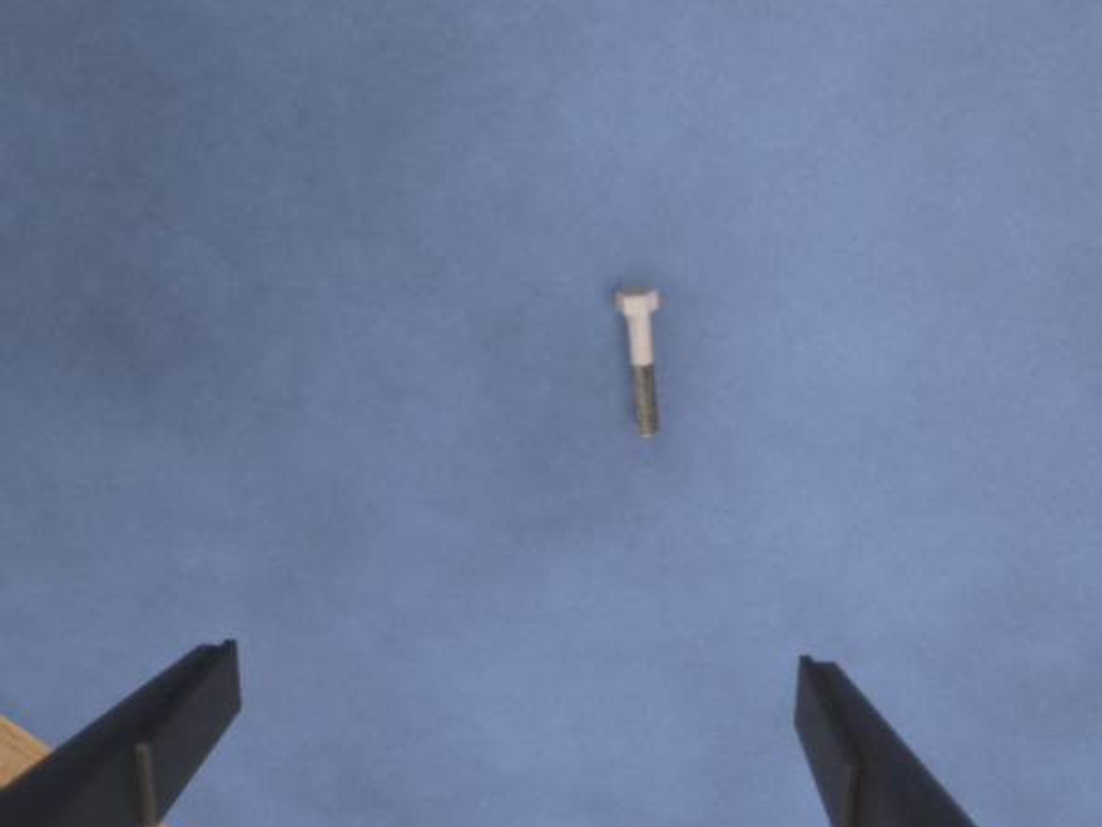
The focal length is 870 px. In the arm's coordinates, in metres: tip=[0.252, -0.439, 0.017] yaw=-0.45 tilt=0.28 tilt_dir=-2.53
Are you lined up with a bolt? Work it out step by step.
Bolt: pixel (642, 352)
Spot straight below the gripper: (588, 459)
Gap right in the picture ≈ 0.010 m
Gap up in the picture ≈ 0.026 m
Picture right, in the arm's axes = (cos(yaw), sin(yaw)) = (cos(-0.45), sin(-0.45)) = (0.900, -0.435)
Picture up, in the arm's axes = (-sin(yaw), cos(yaw)) = (0.435, 0.900)
Move = gap right × picture right + gap up × picture up = 0.010 × (0.900, -0.435) + 0.026 × (0.435, 0.900) = (0.020, 0.019) m
Target = tip + move = (0.252, -0.439) + (0.020, 0.019) = (0.272, -0.420) m
Length of the move = √(0.020² + 0.019²) = 0.028 m
Lined up (within 0.02 m)? 0.028 ≥ 0.02, so no
